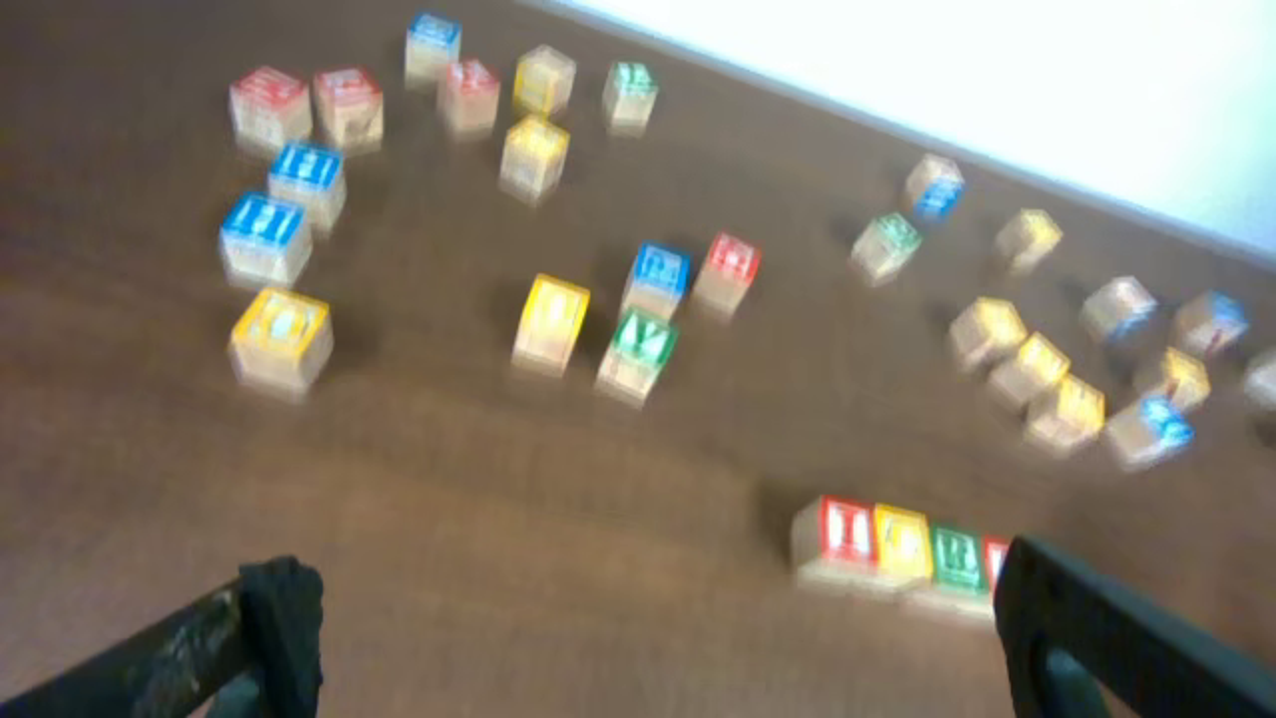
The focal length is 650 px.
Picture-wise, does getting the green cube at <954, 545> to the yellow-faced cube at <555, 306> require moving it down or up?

up

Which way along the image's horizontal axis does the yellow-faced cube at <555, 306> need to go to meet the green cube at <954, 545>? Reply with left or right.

right

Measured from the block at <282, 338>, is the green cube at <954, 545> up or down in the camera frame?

down

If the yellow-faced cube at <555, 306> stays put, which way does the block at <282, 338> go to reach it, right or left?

right

